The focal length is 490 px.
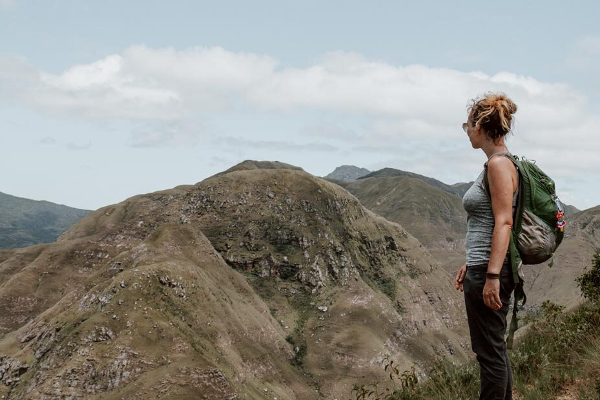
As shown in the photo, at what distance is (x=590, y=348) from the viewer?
19.3 ft

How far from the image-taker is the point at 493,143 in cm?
479

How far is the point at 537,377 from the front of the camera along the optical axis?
632 centimetres

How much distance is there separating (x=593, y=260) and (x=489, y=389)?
118 feet

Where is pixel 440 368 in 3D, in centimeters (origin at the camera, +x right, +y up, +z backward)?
(228, -272, -752)

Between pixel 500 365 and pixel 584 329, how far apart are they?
11.4 ft

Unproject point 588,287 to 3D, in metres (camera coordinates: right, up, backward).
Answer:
(16.79, -5.05, -26.57)

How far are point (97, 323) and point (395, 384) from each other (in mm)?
80655

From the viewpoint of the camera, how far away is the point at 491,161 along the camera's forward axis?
4526 mm

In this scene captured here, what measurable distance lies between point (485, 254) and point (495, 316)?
24.5 inches

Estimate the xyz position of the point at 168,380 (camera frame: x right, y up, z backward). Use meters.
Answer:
(-19.00, -26.68, -71.90)

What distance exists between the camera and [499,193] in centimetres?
439

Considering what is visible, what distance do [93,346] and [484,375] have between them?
271ft

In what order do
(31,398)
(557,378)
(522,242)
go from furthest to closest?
(31,398) → (557,378) → (522,242)

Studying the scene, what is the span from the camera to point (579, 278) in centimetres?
3393

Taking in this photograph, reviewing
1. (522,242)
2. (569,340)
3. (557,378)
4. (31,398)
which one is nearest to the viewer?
(522,242)

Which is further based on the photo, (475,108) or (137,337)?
(137,337)

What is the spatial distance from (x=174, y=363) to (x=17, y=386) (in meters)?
27.6

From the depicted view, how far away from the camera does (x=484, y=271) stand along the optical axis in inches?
181

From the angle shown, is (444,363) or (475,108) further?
(444,363)

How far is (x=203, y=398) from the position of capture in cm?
7085

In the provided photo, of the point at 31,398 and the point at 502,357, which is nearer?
the point at 502,357

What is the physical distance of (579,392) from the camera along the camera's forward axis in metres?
4.66
